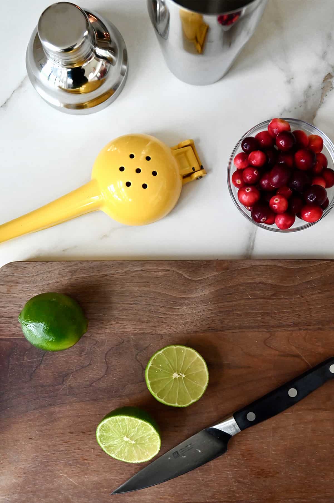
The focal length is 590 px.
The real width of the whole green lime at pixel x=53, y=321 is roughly 1.8 inches.
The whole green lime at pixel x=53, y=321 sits 18.1 inches from the camera.
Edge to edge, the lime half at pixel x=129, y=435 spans 2.1 inches.
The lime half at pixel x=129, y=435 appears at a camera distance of 18.8 inches.
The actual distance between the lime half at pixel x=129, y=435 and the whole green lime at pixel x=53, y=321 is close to 4.4 inches.
